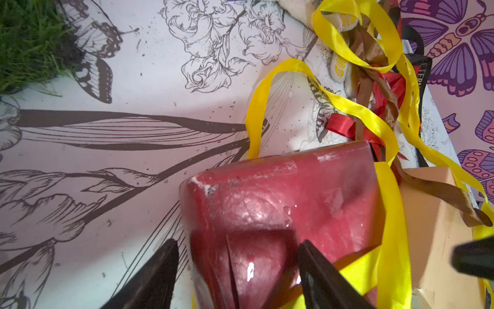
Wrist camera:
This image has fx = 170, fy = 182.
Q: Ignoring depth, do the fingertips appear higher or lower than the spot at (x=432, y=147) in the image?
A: lower
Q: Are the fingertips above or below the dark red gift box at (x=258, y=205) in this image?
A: below
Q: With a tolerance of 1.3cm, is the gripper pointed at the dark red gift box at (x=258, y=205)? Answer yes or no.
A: no
